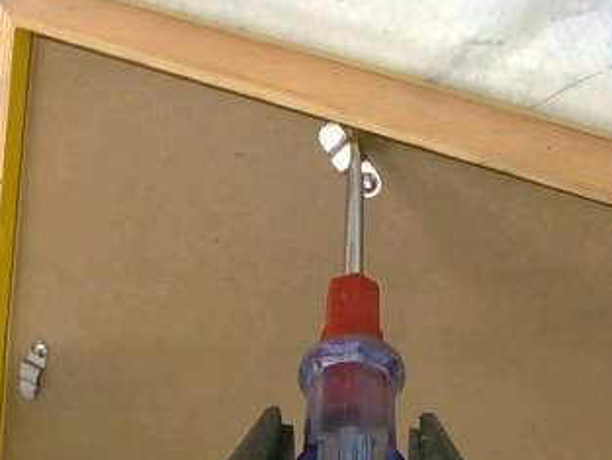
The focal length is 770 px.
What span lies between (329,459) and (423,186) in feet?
0.354

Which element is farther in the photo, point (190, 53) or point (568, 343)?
point (190, 53)

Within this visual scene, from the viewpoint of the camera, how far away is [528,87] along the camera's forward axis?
0.673 feet

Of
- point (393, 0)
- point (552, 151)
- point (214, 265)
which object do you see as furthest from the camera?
point (214, 265)

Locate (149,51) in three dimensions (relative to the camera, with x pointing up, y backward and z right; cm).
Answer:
(4.9, -22.9, -4.3)

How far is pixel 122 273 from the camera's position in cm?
25.7

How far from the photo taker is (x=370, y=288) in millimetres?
160

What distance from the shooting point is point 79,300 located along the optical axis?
0.265 meters

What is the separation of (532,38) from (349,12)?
0.171 ft

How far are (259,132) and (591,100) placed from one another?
93 millimetres

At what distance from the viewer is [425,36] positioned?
215 mm

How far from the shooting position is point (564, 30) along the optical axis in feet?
0.655

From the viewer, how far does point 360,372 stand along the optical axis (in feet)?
0.450

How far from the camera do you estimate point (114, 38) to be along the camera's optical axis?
0.233 metres

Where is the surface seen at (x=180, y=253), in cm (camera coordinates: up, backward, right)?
(-0.8, -24.7, -3.9)

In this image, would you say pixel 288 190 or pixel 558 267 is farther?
pixel 288 190

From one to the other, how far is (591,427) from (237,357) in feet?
0.361

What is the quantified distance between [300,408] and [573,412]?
0.084 meters

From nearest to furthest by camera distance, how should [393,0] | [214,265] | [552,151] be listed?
[552,151] < [393,0] < [214,265]

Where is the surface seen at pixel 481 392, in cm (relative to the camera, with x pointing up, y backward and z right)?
(-4.6, -21.2, 5.0)

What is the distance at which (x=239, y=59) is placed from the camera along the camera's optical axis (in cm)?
22.0

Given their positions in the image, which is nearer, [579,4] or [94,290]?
[579,4]

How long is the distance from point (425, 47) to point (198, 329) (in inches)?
4.35
